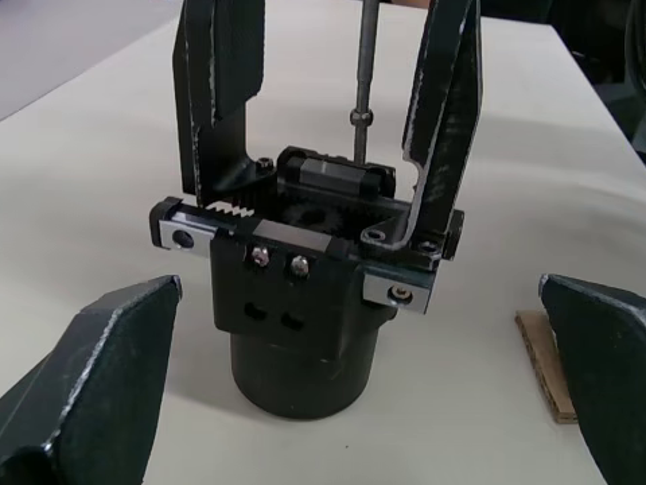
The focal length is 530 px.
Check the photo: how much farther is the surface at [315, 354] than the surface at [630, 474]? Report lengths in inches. From the camera, the surface at [315, 354] is more distant than the surface at [630, 474] by 2.5 inches.
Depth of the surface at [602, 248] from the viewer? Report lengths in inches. The z-distance from the camera to the surface at [602, 248] is 10.2 inches.
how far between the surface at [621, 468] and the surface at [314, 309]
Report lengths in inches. Taking depth into account, the surface at [621, 468] and the surface at [314, 309] are 2.8 inches apart.
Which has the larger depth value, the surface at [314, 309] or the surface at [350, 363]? Checking the surface at [314, 309] against the surface at [350, 363], the farther from the camera turns out to be the surface at [350, 363].
